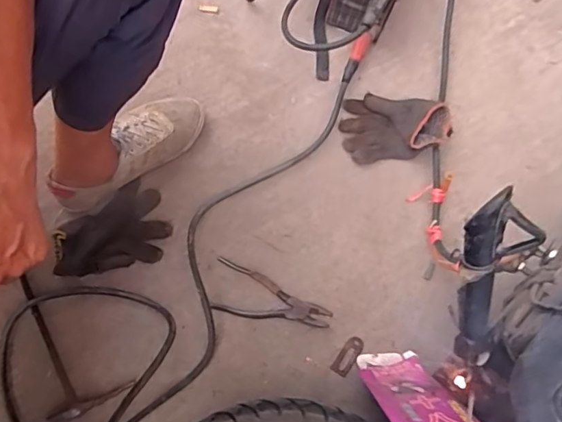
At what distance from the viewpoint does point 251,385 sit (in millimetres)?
714

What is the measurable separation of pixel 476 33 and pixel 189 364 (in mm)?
748

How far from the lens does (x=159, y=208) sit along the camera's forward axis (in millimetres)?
781

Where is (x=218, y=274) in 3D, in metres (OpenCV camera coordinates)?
(-0.099, 0.100, 0.759)

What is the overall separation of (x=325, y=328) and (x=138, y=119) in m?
0.440

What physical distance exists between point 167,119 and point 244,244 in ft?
0.773

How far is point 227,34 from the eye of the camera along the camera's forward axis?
2.974 ft

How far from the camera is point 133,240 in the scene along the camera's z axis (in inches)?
29.92

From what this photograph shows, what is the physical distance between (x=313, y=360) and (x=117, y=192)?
1.340 ft

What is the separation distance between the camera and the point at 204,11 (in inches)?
35.85

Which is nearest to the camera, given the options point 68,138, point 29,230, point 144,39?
point 29,230

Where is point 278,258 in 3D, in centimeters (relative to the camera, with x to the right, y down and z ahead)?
(-0.5, 7.7, 78.6)

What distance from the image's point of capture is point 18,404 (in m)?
0.665

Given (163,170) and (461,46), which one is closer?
(163,170)

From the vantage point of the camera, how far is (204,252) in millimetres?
767

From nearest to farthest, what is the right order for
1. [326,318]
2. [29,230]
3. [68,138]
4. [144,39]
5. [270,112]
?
[29,230] → [144,39] → [68,138] → [326,318] → [270,112]

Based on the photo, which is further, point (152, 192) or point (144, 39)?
point (152, 192)

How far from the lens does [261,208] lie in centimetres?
80.9

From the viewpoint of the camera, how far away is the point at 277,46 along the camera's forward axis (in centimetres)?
90.2

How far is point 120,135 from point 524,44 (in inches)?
27.88

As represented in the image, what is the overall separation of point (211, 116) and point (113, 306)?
357 millimetres

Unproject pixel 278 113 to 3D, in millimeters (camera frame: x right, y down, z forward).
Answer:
(-8, -162, 862)

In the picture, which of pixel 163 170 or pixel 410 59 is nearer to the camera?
pixel 163 170
